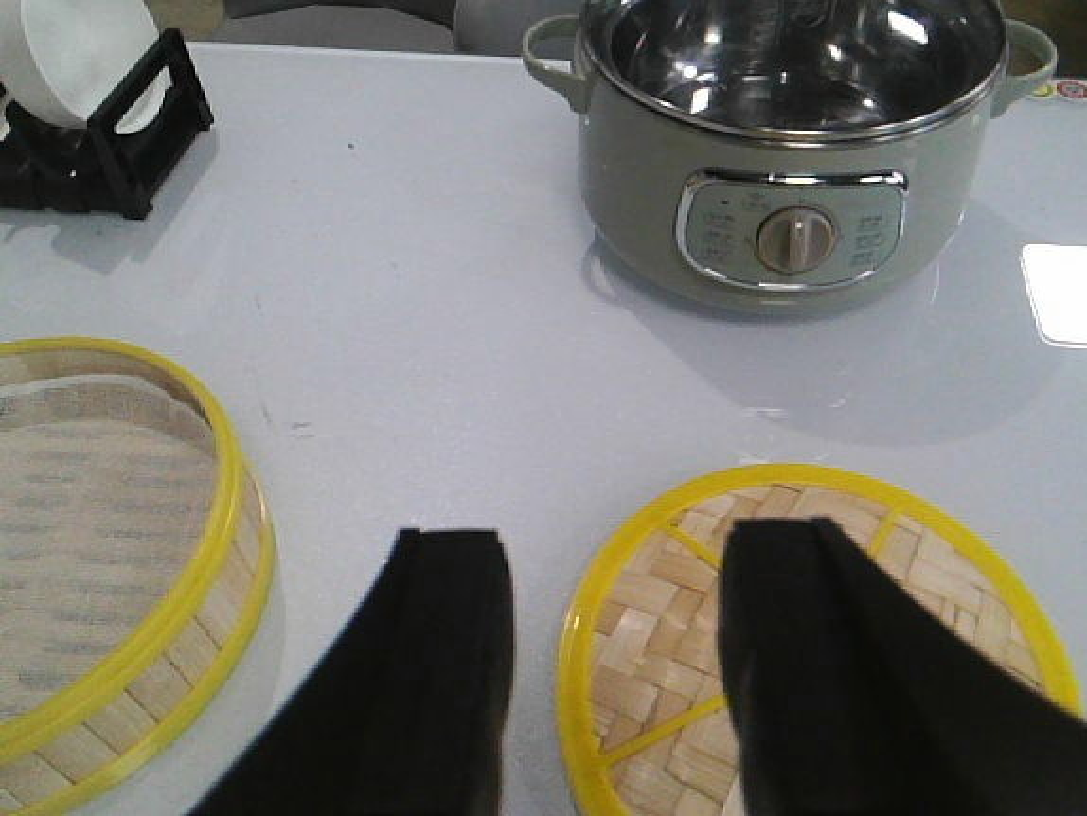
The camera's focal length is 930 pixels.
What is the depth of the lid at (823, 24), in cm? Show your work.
Real span ~ 23.6 cm
Edge pixels: (582, 24), (1002, 24)
Span in pixels = 1002 - 582 = 420 px
Distance = focal length * real span / span in pixels = 930 * 23.6 / 420 = 52.3 cm
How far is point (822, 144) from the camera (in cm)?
46.3
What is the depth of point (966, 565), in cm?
43.4
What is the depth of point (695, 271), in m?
0.528
